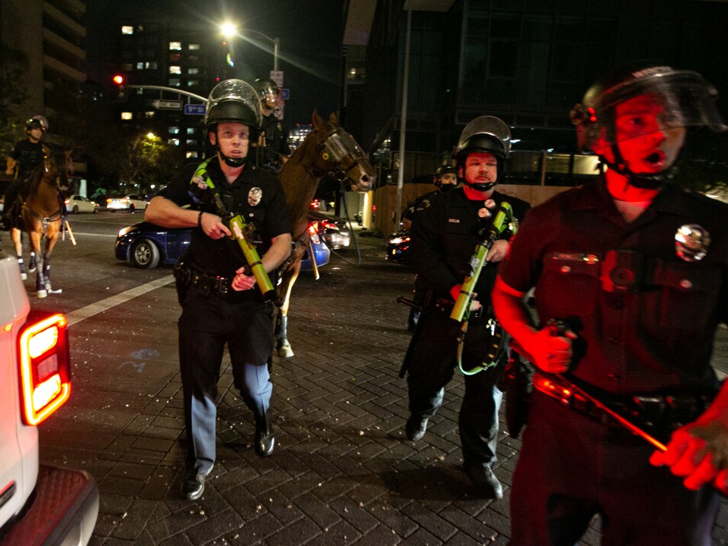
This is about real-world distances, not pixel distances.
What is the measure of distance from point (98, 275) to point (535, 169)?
20152 mm

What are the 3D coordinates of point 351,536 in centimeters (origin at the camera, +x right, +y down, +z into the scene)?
(-7, 139, 281)

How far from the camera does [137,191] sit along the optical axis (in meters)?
73.0

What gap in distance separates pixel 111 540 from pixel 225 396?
2.06 m

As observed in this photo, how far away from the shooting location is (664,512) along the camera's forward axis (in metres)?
1.48

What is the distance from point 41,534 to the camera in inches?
63.0

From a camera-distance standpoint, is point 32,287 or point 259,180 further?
point 32,287

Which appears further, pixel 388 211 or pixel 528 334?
pixel 388 211

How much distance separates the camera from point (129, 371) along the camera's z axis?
529 centimetres

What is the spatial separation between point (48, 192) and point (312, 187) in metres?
5.80

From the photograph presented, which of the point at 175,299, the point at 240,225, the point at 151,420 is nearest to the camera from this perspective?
the point at 240,225

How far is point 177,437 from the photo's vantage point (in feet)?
12.9

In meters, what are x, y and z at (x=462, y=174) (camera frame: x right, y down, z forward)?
(0.64, -0.64, 3.46)

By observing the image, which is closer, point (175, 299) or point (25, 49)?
point (175, 299)

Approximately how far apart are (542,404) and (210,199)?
214 cm

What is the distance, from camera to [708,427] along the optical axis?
1.34m

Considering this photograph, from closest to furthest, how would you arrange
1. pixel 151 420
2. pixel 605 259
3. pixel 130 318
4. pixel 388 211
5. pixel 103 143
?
pixel 605 259, pixel 151 420, pixel 130 318, pixel 388 211, pixel 103 143

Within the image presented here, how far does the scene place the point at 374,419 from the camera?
4.36 meters

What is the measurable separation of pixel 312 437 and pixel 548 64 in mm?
24723

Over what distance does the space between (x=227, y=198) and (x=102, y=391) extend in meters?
2.68

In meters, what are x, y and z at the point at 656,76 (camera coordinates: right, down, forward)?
(0.89, -0.60, 1.61)

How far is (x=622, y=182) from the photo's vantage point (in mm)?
1668

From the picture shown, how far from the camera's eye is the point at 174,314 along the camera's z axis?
787 centimetres
